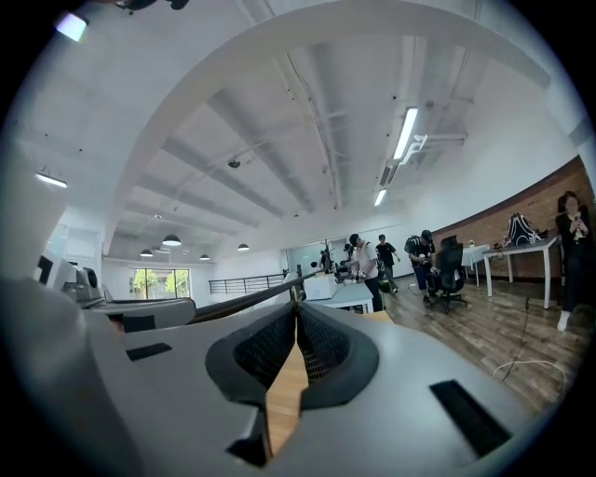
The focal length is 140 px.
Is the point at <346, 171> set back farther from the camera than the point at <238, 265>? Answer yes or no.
No
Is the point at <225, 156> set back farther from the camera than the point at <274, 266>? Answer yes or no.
No
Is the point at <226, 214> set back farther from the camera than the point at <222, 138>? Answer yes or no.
Yes
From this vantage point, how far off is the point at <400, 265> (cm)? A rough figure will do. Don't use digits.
Four hundred sixty-four centimetres
